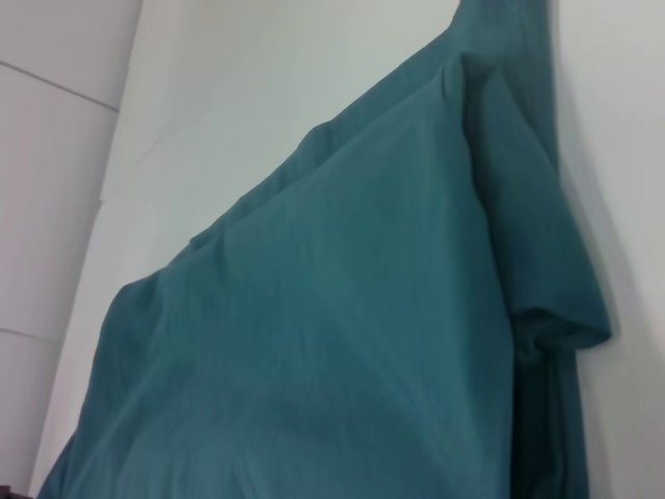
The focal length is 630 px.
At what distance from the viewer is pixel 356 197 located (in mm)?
331

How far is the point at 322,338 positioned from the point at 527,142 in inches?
5.63

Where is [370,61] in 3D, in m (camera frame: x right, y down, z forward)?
(0.020, -0.118, 0.391)

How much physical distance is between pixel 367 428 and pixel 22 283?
819 millimetres

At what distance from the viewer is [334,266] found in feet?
1.076

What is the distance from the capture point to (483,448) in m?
0.221

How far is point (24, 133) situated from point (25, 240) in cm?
16.5

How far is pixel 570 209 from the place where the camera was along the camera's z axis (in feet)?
0.760

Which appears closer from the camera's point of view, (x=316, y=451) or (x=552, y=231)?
(x=552, y=231)

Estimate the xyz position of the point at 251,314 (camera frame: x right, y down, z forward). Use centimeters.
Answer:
(-5.5, 4.0, 40.0)

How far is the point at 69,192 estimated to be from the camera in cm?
99.5

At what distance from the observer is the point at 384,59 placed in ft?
1.237

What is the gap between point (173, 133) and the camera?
0.733m

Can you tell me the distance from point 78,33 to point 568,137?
100.0cm

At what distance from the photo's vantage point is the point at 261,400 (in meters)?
0.358

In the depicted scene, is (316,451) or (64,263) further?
(64,263)

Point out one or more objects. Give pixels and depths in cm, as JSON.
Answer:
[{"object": "shirt", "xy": [343, 344], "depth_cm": 30.8}]

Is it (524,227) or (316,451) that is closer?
(524,227)
